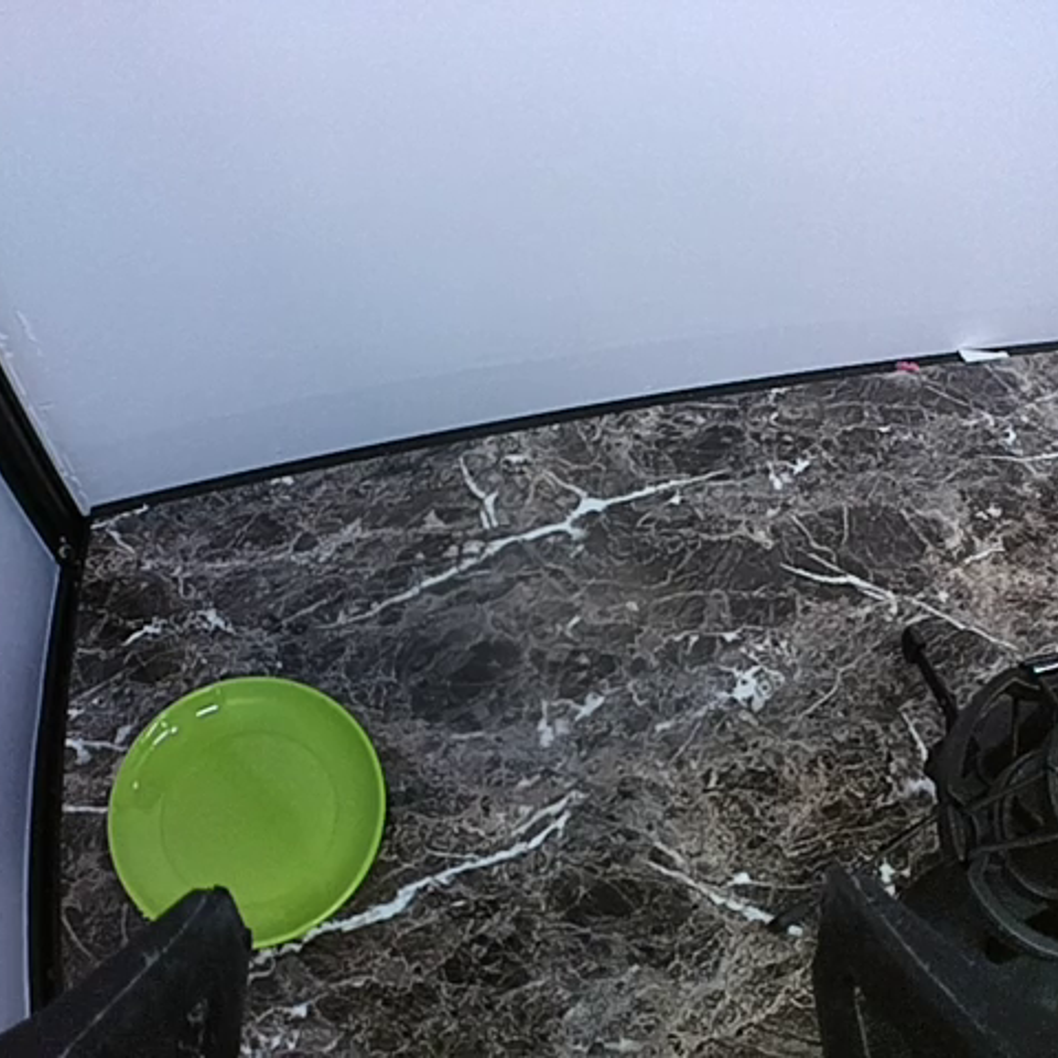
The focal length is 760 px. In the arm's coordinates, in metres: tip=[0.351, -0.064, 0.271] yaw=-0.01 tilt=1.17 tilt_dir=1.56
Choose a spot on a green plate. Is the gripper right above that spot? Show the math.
Green plate: pixel (250, 792)
Going straight down, the gripper lands at: (530, 1052)
Gap right in the image ≈ -0.144 m
Gap up in the image ≈ 0.127 m
Image right, in the arm's axes = (cos(yaw), sin(yaw)) = (cos(-0.01), sin(-0.01)) = (1.000, -0.010)
Image up, in the arm's axes = (-sin(yaw), cos(yaw)) = (0.010, 1.000)
Move = gap right · image right + gap up · image up = -0.144 · (1.000, -0.010) + 0.127 · (0.010, 1.000) = (-0.143, 0.128) m
New position = tip + move = (0.351, -0.064) + (-0.143, 0.128) = (0.208, 0.064) m
Distance to move = √((-0.143)² + 0.128²) = 0.192 m
Lined up (within 0.02 m)? 0.192 ≥ 0.02, so no
